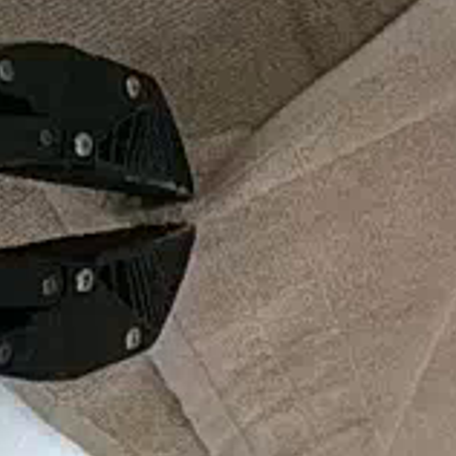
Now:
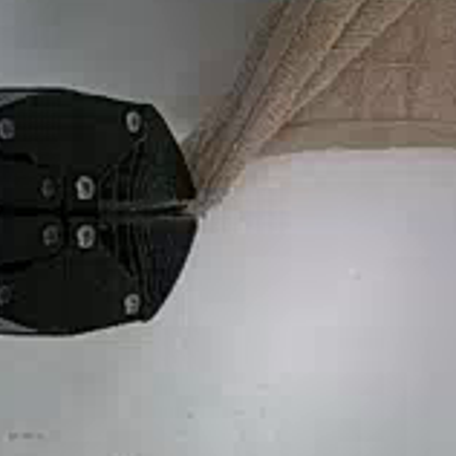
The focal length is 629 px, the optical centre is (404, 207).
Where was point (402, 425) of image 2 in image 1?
out of view
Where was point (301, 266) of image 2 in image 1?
out of view
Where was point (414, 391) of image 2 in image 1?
out of view
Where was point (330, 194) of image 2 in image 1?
out of view
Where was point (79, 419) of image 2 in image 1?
out of view
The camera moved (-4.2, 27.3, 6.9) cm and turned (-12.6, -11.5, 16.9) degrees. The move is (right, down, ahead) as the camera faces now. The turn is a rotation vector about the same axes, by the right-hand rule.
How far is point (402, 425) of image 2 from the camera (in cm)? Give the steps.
Match in image 1: out of view, so can't triangulate
Depth ≈ 39.5 cm
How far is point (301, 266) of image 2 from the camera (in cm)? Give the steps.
Match in image 1: out of view, so can't triangulate
Depth ≈ 31.2 cm
